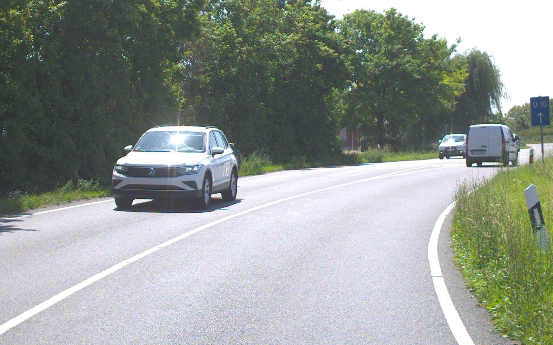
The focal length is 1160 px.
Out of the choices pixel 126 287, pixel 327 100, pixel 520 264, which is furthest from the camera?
pixel 327 100

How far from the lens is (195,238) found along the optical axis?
16935 mm

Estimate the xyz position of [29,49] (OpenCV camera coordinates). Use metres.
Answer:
(-5.89, -2.92, 27.48)

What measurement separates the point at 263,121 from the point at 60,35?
17520mm

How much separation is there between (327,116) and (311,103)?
3.59 metres

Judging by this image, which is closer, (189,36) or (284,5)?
(189,36)

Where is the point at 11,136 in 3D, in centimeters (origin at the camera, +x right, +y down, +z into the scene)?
(-598, -80, 2607)

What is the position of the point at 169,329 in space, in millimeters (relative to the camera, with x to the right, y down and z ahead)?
(-861, 1252, 9285)

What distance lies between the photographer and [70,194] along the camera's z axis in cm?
2405

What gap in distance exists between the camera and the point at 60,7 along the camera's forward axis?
91.3ft

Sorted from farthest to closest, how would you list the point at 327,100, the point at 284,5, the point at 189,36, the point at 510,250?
the point at 327,100 > the point at 284,5 > the point at 189,36 > the point at 510,250

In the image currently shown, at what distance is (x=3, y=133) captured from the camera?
84.3 ft

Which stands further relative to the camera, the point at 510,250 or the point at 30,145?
the point at 30,145

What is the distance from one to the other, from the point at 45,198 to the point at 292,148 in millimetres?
28692

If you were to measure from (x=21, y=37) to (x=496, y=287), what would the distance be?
1806 cm

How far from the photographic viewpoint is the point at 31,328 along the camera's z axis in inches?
359

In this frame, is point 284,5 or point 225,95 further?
point 284,5

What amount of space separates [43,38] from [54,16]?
1238 millimetres

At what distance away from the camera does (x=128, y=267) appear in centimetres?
1334

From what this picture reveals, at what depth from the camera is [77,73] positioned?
96.9 ft

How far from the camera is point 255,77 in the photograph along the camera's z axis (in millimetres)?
46026

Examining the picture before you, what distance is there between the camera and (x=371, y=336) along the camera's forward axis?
903 centimetres

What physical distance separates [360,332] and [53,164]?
811 inches
